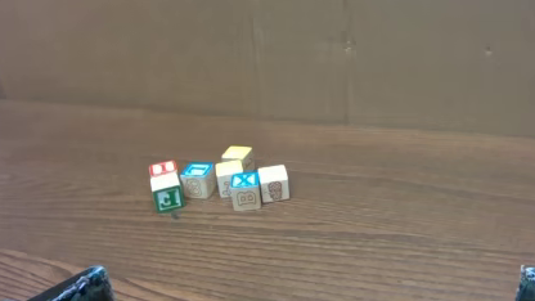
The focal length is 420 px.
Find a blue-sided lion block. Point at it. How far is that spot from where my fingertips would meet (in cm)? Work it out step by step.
Where the fingertips would meet: pixel (310, 290), depth ≈ 9.5 cm
Blue-sided lion block: pixel (244, 184), depth ≈ 44.9 cm
Forward = object depth - fingertip depth = 44.9 - 9.5 = 35.4 cm
Right of the fingertips ≈ -7.1 cm
Down from the fingertips ≈ 1.6 cm
Distance = √(forward² + right² + down²) = √(35.4² + (-7.1)² + 1.6²) = 36.1 cm
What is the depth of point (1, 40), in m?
0.870
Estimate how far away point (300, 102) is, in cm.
67.6
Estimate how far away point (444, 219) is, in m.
0.422
